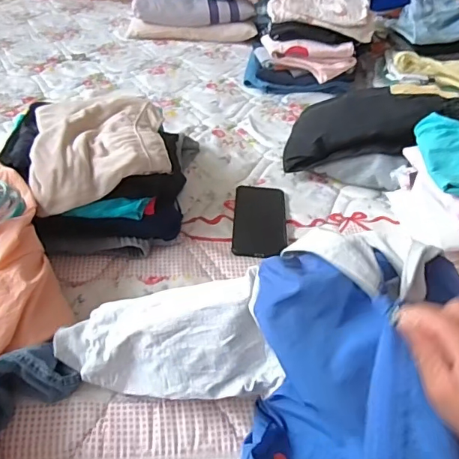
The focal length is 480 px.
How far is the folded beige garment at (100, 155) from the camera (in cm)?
68.0
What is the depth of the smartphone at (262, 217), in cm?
72.8
